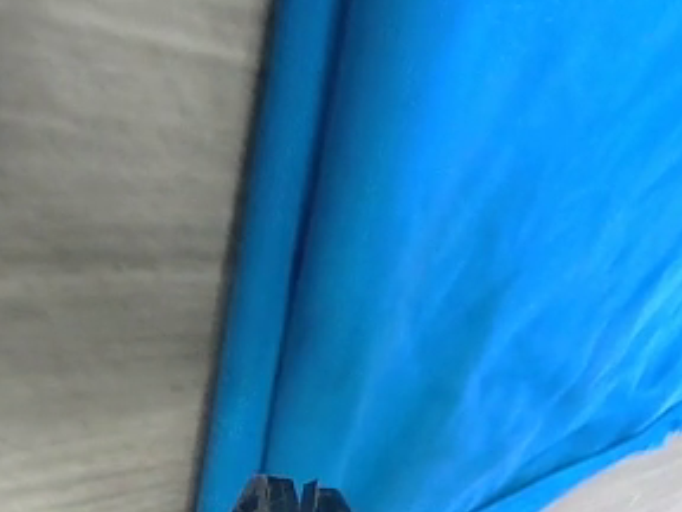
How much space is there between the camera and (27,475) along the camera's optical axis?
145 millimetres

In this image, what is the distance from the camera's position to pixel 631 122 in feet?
0.681

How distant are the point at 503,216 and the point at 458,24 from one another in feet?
0.192

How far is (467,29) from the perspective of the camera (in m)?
0.149

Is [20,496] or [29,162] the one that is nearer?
[29,162]

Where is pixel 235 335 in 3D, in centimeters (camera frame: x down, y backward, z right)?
(1.4, -16.0, -1.8)

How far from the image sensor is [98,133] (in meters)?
0.119

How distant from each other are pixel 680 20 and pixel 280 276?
0.099 metres

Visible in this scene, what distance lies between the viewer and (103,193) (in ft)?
0.410

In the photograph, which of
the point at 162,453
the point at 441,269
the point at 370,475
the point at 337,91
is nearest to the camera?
the point at 337,91

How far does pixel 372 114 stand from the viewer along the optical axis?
0.146 metres

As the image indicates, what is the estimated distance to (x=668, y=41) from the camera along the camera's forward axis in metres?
0.196

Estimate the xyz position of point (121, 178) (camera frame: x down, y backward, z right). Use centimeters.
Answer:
(-1.0, -12.5, -2.9)

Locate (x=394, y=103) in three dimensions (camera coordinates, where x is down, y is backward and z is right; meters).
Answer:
(-0.023, -0.147, 0.008)

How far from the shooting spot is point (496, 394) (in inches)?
9.72

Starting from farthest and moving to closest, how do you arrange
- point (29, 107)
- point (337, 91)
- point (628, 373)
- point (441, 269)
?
1. point (628, 373)
2. point (441, 269)
3. point (337, 91)
4. point (29, 107)

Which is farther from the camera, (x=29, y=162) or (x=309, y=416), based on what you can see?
(x=309, y=416)

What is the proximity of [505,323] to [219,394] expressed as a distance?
0.282ft

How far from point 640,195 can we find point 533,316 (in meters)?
0.039

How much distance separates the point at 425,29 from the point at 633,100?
0.255 ft

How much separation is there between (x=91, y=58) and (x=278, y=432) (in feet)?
0.311

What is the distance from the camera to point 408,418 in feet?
0.734

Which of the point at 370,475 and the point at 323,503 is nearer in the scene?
the point at 323,503
